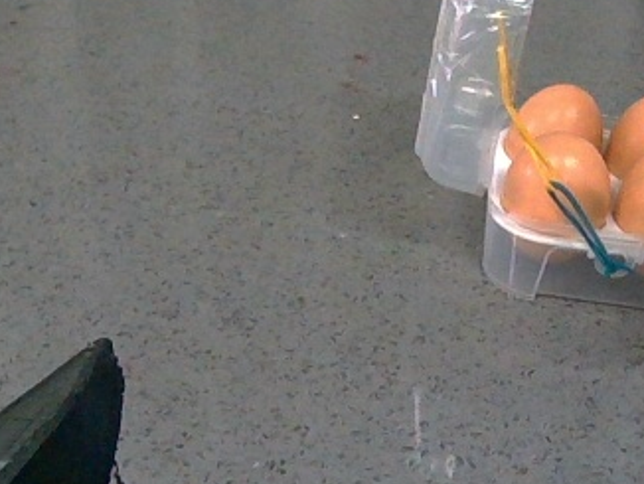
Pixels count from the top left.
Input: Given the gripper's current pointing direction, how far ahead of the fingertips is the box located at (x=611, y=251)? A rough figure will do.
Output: About 168 mm.
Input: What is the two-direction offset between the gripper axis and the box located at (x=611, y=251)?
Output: Shift 81 mm right and 93 mm down.
